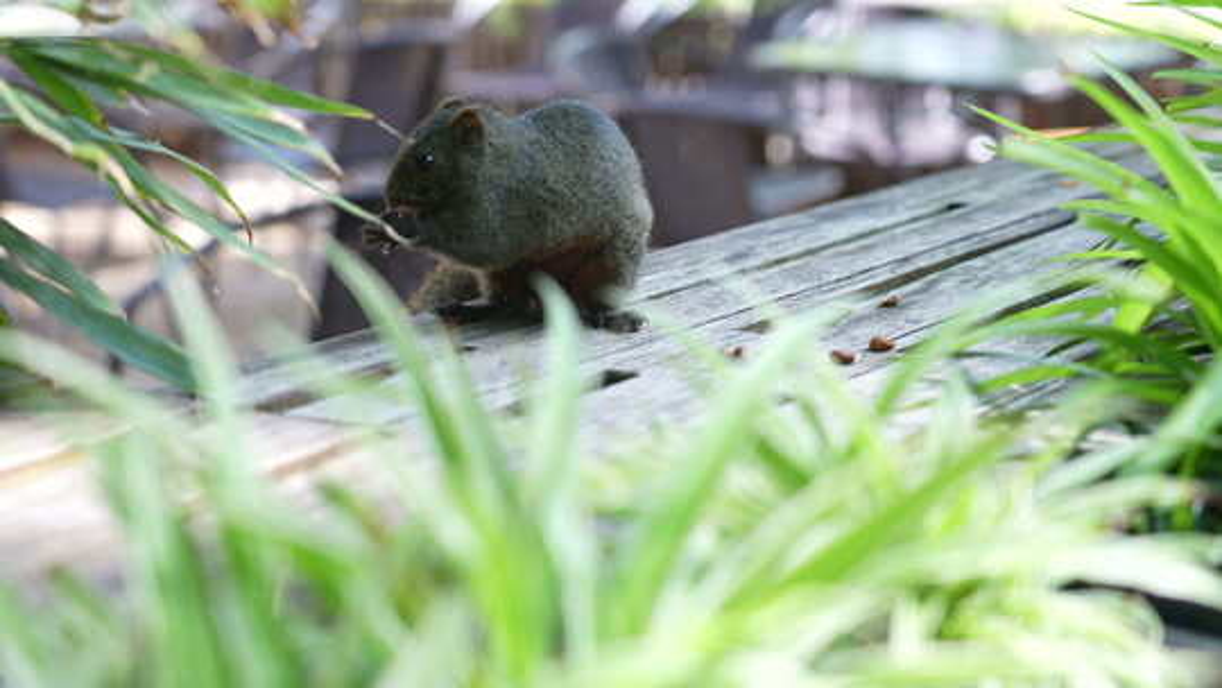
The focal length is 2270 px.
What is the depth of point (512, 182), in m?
1.233
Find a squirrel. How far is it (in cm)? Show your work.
Position in the image: (521, 209)
Edges: (388, 184), (648, 234)
Apparent span = √((648 − 388)² + (234 − 184)²) = 265 px
Actual span ≈ 14.5 cm
Depth = focal length × actual span / apparent span = 2270 × 14.5 / 265 = 124.2 cm
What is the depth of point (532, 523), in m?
0.835
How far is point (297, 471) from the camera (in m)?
0.981
